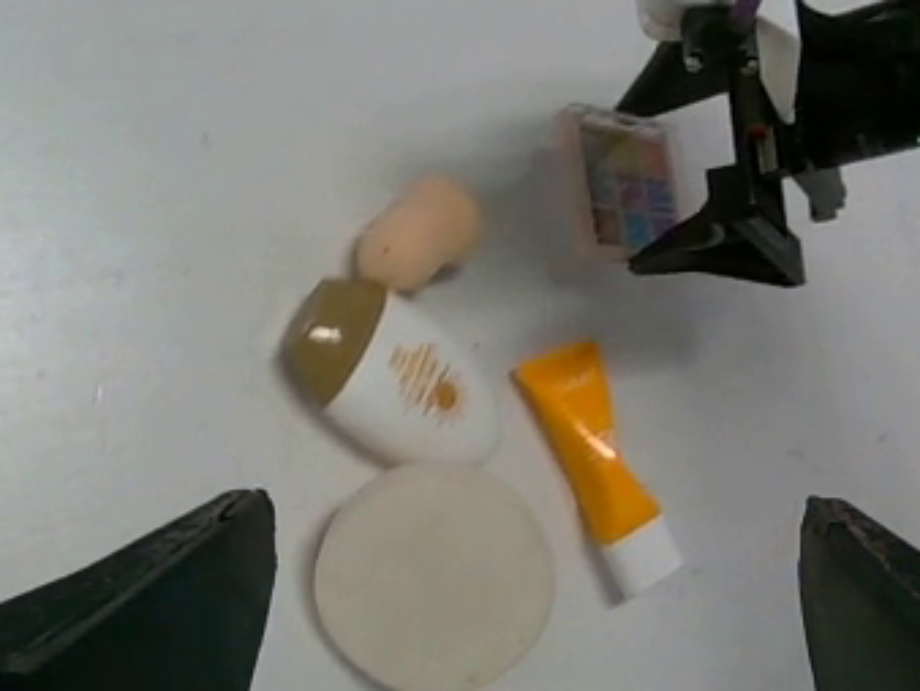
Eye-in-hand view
Query: If a vertical line is drawn on the image halfway between the round compact and the orange tube, is the orange tube to its left or right?
Result: Right
Query: In Hebrew reading order, which of the orange tube or the beige sponge would be read first?
Result: The orange tube
Query: Relative to the beige sponge, is a rightward gripper move in the camera view a move away from or toward it?
Result: Away from
